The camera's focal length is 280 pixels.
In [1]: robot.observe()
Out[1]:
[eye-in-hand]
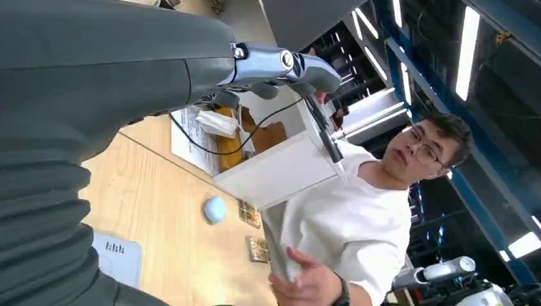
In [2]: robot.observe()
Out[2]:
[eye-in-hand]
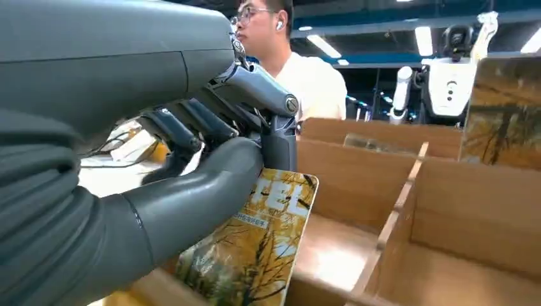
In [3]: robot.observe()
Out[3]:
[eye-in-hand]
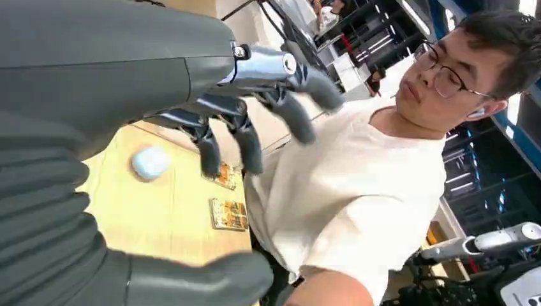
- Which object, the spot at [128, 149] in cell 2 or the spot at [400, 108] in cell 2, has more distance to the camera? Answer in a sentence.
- That would be the spot at [400, 108] in cell 2.
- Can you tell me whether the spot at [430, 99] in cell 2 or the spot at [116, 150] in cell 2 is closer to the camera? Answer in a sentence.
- The spot at [116, 150] in cell 2 is the nearer one.
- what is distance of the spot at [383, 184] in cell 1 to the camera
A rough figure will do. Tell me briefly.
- Somewhere near 77 cm.
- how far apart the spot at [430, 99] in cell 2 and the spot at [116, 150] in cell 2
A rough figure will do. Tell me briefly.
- 186 cm or so.
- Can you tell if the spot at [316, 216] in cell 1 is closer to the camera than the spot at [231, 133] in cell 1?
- no
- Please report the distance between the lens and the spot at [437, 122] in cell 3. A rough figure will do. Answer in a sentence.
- The depth is 50 cm.
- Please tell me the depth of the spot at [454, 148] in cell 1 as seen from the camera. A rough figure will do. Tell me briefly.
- Roughly 69 cm.
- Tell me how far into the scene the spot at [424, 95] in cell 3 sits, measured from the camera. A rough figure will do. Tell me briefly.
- 48 cm, roughly.
